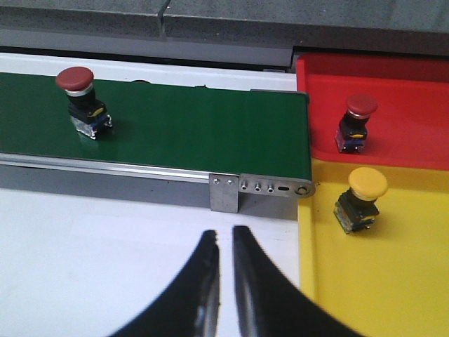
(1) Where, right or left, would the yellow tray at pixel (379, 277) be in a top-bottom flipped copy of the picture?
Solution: right
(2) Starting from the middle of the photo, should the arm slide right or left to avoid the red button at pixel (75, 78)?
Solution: right
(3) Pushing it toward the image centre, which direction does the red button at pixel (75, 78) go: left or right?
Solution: right
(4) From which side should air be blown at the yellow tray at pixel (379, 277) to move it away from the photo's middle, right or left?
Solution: left
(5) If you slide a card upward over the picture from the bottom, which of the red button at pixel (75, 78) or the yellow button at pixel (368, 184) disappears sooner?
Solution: the yellow button
